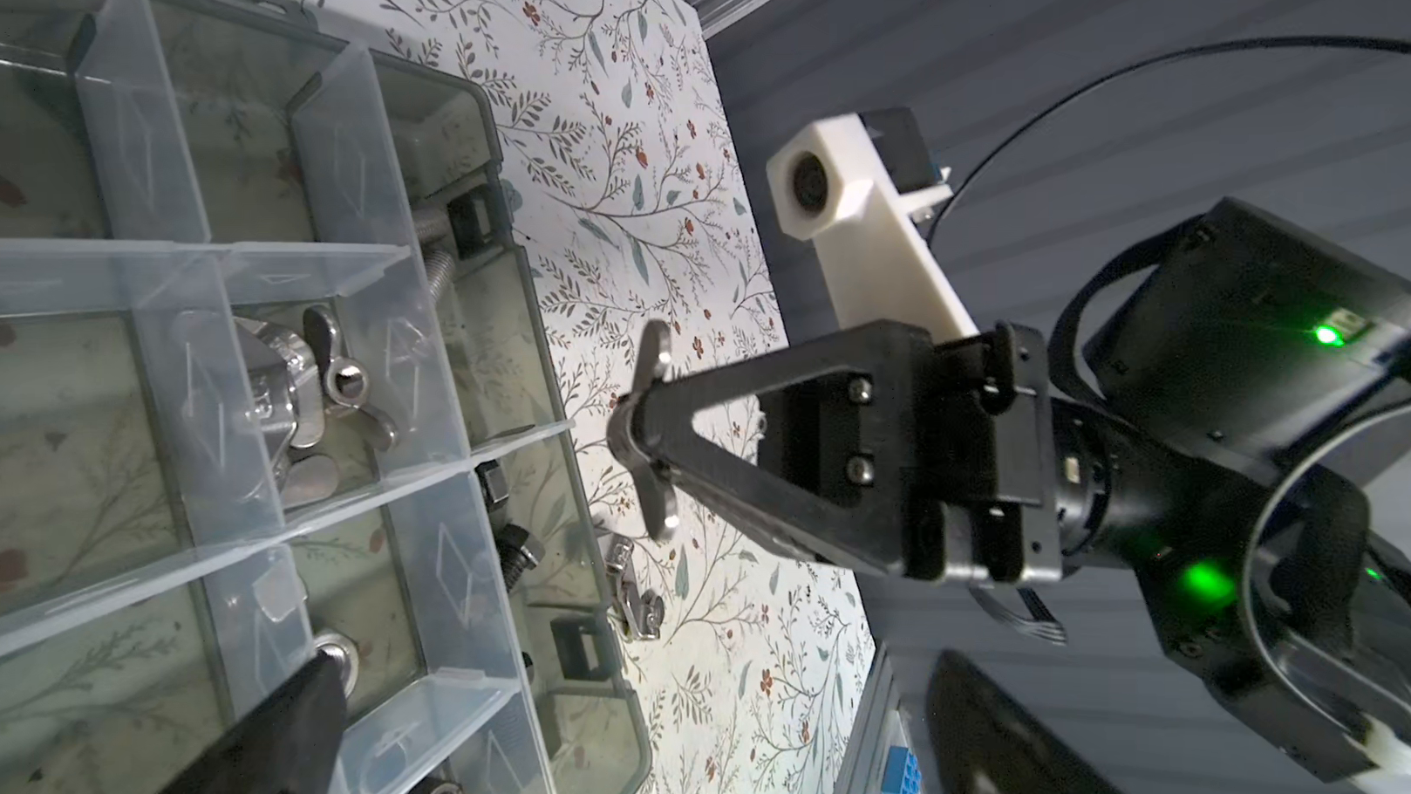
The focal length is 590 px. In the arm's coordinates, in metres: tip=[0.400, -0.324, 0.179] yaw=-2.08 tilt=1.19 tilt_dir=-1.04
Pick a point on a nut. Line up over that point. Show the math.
Nut: at (623, 433)
Going straight down, the gripper lands at: (218, 684)
Gap right in the image ≈ 0.042 m
Gap up in the image ≈ 0.060 m
Image right, in the arm's axes = (cos(yaw), sin(yaw)) = (cos(-2.08), sin(-2.08)) = (-0.487, -0.873)
Image up, in the arm's axes = (-sin(yaw), cos(yaw)) = (0.873, -0.487)
Move = gap right × image right + gap up × image up = 0.042 × (-0.487, -0.873) + 0.060 × (0.873, -0.487) = (0.032, -0.066) m
Goal = tip + move = (0.400, -0.324) + (0.032, -0.066) = (0.432, -0.390) m
Distance to move = √(0.032² + (-0.066)²) = 0.073 m
Lined up before the move (within 0.02 m)? 0.073 ≥ 0.02, so no
